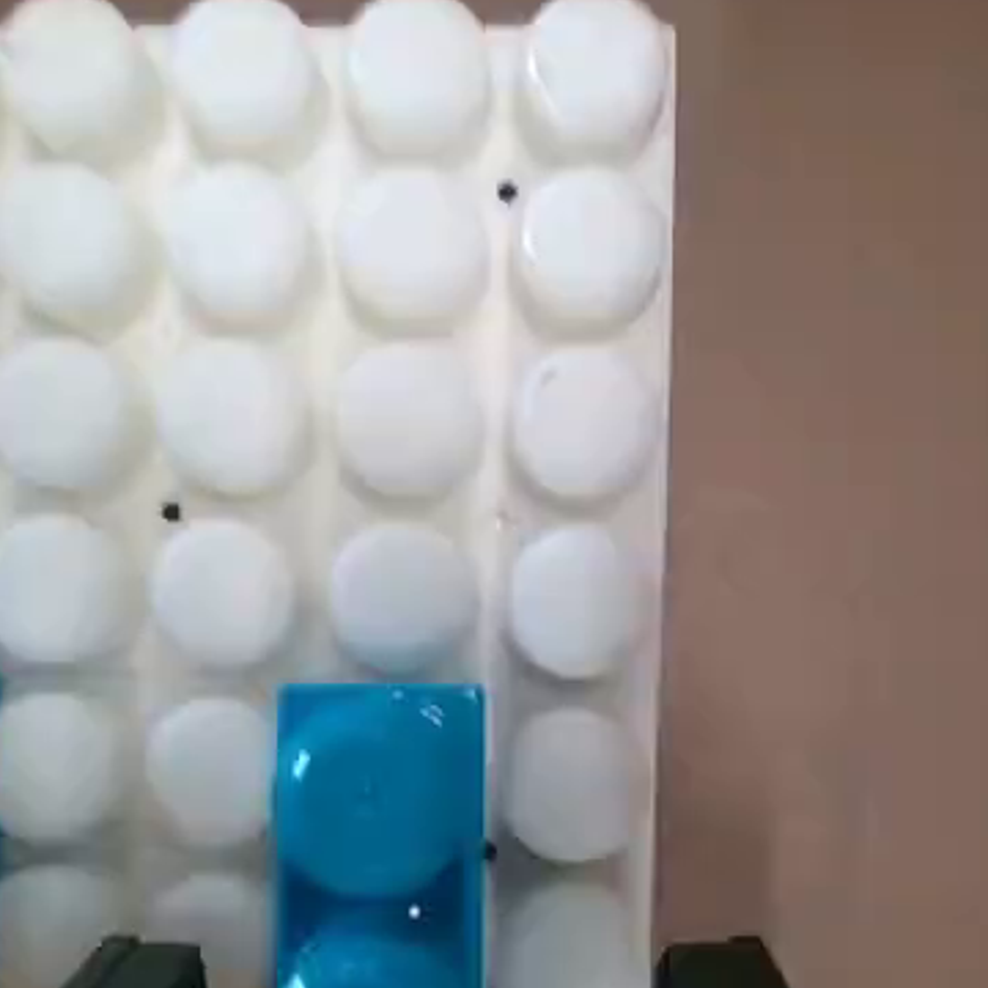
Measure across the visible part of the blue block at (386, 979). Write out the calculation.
Physical size ≈ 2.8 cm
Endpoints: (276, 978), (484, 981)
Apparent size = √((484 - 276)² + (981 - 978)²) = 208 px
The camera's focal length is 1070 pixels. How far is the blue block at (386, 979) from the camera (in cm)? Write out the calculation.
Depth = focal length × physical size / apparent size = 1070 × 2.8 / 208 = 14.4 cm
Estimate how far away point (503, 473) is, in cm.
19.6
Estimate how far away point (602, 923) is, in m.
0.18
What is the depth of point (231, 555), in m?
0.19
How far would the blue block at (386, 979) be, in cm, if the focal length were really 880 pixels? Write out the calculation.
Depth = focal length × physical size / apparent size = 880 × 2.8 / 208 = 11.8 cm
